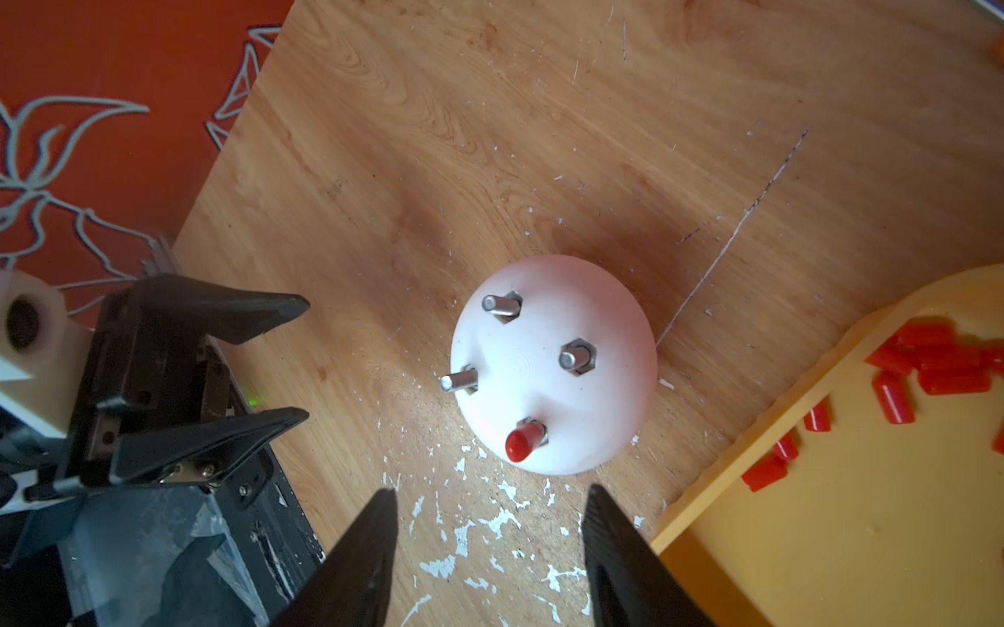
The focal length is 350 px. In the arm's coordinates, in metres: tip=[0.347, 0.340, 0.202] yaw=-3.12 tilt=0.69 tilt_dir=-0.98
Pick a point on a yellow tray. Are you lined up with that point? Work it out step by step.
Yellow tray: pixel (869, 541)
Spot straight below the gripper: (558, 439)
Gap right in the picture ~ 0.148 m
Gap up in the picture ~ -0.058 m
Picture right, in the arm's axes = (cos(yaw), sin(yaw)) = (cos(-3.12), sin(-3.12)) = (-1.000, -0.022)
Picture up, in the arm's axes = (-sin(yaw), cos(yaw)) = (0.022, -1.000)
Move = gap right * picture right + gap up * picture up = 0.148 * (-1.000, -0.022) + (-0.058) * (0.022, -1.000) = (-0.149, 0.055) m
New position = tip + move = (0.347, 0.340) + (-0.149, 0.055) = (0.198, 0.395) m
Length of the move = sqrt((-0.149)**2 + 0.055**2) = 0.159 m
Lined up (within 0.02 m)? 0.159 >= 0.02, so no
